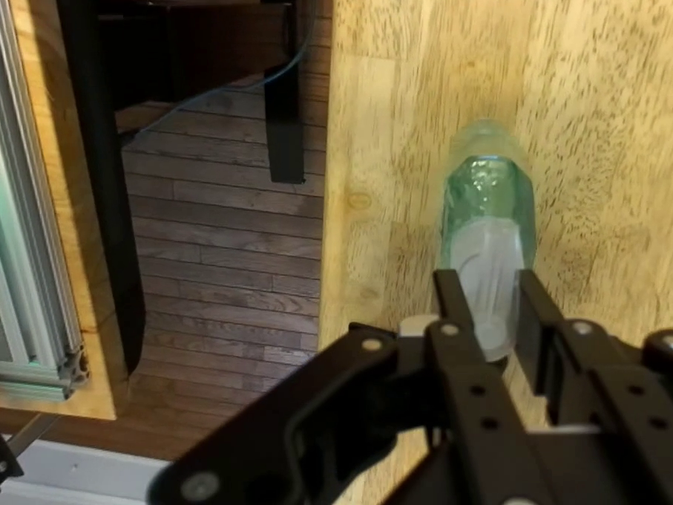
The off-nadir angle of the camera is 29 deg.
